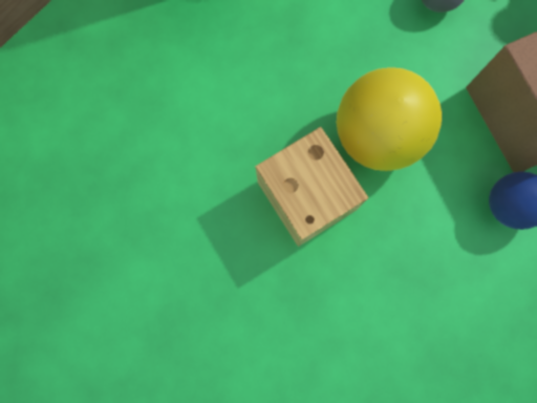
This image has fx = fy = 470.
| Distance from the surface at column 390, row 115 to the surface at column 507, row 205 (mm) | 110 millimetres |
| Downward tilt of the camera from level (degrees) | 79 deg |
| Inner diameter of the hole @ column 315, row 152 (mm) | 11 millimetres |
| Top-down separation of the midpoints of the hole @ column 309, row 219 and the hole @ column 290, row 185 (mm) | 27 millimetres |
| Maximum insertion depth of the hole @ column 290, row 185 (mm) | 3 millimetres |
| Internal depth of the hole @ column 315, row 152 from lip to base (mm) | 7 millimetres |
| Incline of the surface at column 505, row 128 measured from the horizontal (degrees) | 90 deg |
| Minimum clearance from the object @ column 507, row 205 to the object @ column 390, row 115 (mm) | 57 millimetres |
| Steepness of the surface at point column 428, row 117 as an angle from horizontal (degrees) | 37 deg |
